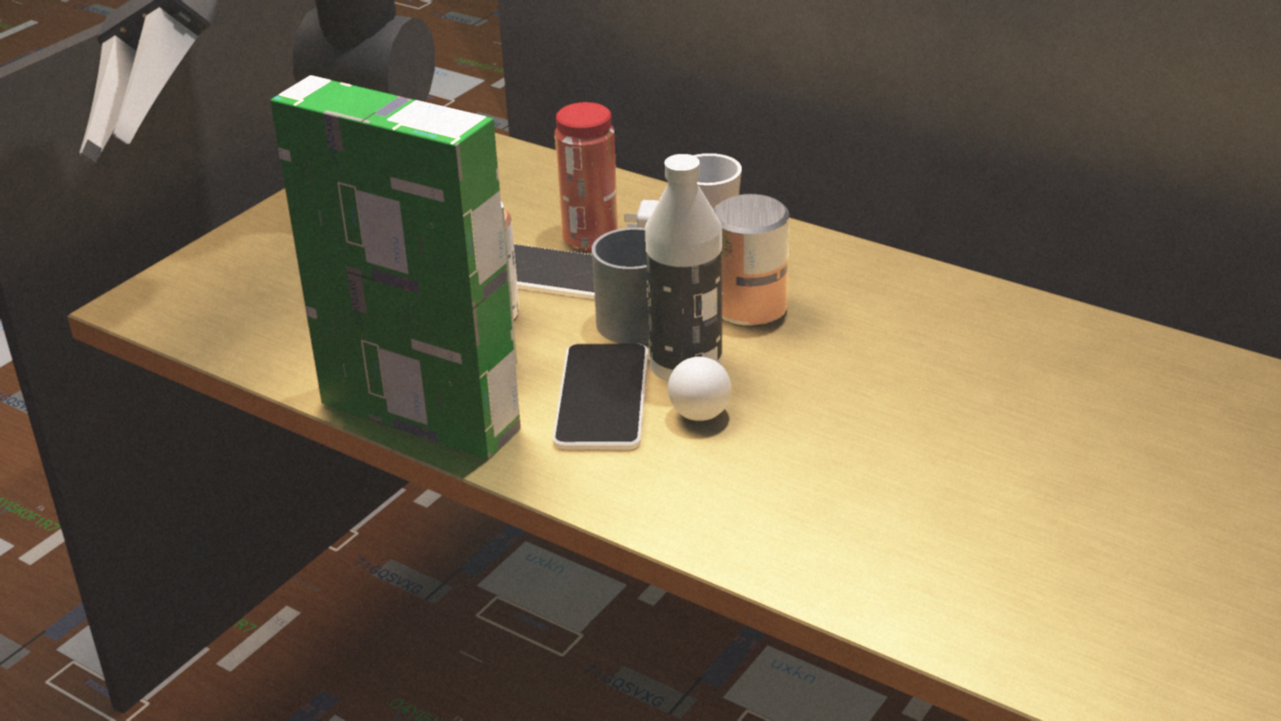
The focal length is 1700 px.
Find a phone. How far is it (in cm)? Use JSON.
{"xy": [601, 397], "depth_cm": 154.4}
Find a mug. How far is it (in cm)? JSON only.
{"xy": [621, 285], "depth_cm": 159.3}
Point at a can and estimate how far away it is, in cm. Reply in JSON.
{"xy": [754, 259], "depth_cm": 160.2}
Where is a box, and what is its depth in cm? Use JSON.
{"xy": [402, 261], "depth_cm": 141.0}
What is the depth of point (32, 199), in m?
1.74
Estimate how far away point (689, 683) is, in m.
2.09
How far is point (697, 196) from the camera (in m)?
1.49
